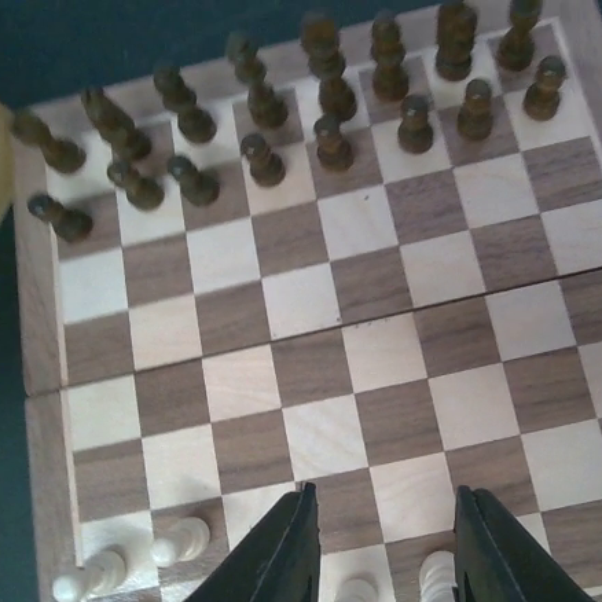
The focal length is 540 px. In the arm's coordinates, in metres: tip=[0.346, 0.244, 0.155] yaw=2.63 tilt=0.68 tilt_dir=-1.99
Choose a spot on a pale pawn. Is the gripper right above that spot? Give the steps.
Pale pawn: pixel (187, 539)
Where the gripper would land: (409, 484)
Gap right in the image ≈ -0.084 m
Gap up in the image ≈ -0.020 m
Image right, in the arm's axes = (cos(yaw), sin(yaw)) = (cos(2.63), sin(2.63)) = (-0.872, 0.490)
Image up, in the arm's axes = (-sin(yaw), cos(yaw)) = (-0.490, -0.872)
Move = gap right * image right + gap up * image up = -0.084 * (-0.872, 0.490) + (-0.020) * (-0.490, -0.872) = (0.083, -0.024) m
New position = tip + move = (0.346, 0.244) + (0.083, -0.024) = (0.429, 0.220) m
Distance to move = sqrt(0.083^2 + (-0.024)^2) = 0.086 m
Lined up (within 0.02 m)? 0.086 >= 0.02, so no
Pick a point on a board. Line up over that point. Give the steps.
Board: pixel (505, 349)
Where the gripper would land: (409, 484)
Gap right in the image ≈ 0.040 m
Gap up in the image ≈ 0.052 m
Image right, in the arm's axes = (cos(yaw), sin(yaw)) = (cos(2.63), sin(2.63)) = (-0.872, 0.490)
Image up, in the arm's axes = (-sin(yaw), cos(yaw)) = (-0.490, -0.872)
Move = gap right * image right + gap up * image up = 0.040 * (-0.872, 0.490) + 0.052 * (-0.490, -0.872) = (-0.060, -0.026) m
New position = tip + move = (0.346, 0.244) + (-0.060, -0.026) = (0.286, 0.218) m
Distance to move = sqrt((-0.060)^2 + (-0.026)^2) = 0.065 m
Lined up already (within 0.02 m)? 0.065 >= 0.02, so no
